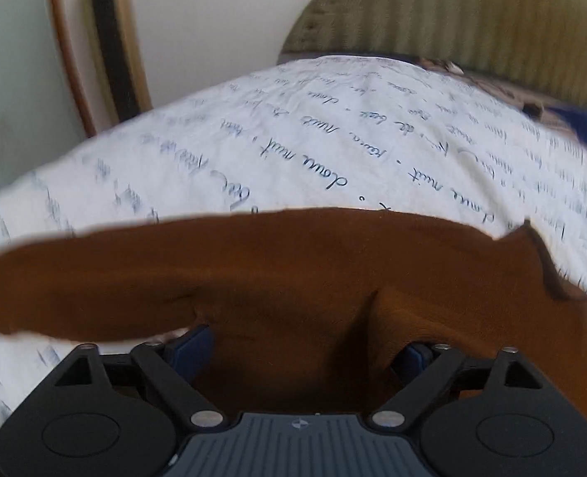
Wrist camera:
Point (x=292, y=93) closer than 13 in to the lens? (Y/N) N
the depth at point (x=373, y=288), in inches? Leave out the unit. 7.8
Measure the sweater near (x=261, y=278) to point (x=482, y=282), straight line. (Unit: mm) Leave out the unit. 163
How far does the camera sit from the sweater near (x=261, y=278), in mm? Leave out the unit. 193
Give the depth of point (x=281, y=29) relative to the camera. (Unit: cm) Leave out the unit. 76.2
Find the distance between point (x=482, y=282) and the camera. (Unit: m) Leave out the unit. 0.201
